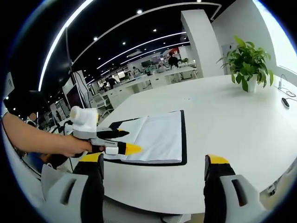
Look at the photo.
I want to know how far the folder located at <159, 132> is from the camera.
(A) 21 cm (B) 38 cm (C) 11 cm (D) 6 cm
(B) 38 cm
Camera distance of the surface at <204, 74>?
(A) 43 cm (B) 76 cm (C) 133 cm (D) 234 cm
(D) 234 cm
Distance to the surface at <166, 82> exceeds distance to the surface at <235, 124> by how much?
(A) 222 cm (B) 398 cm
(A) 222 cm
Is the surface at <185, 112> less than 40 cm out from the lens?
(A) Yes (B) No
(B) No
